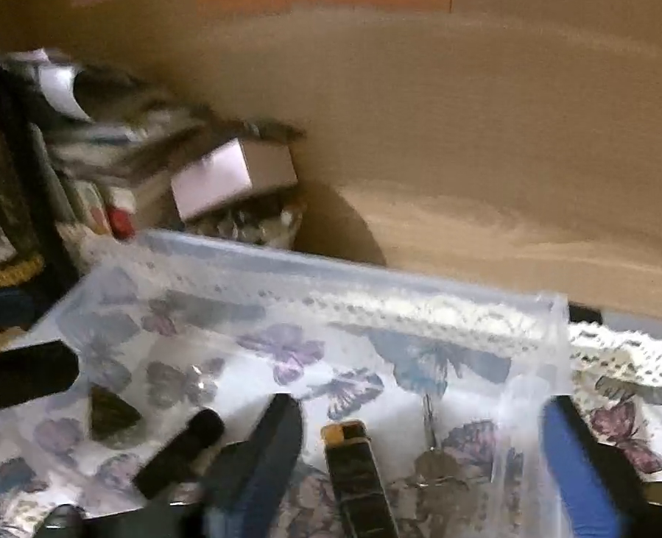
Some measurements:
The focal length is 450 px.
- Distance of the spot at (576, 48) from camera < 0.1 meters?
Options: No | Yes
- No
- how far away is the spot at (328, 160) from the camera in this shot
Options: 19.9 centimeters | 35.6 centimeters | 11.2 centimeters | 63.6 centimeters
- 35.6 centimeters
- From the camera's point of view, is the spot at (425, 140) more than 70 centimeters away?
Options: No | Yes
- No
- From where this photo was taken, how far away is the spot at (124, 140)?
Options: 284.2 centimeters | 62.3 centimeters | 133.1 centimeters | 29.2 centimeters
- 29.2 centimeters
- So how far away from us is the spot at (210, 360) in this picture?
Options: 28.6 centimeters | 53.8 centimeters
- 28.6 centimeters
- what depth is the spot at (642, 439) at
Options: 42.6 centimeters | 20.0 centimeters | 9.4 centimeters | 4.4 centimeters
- 20.0 centimeters
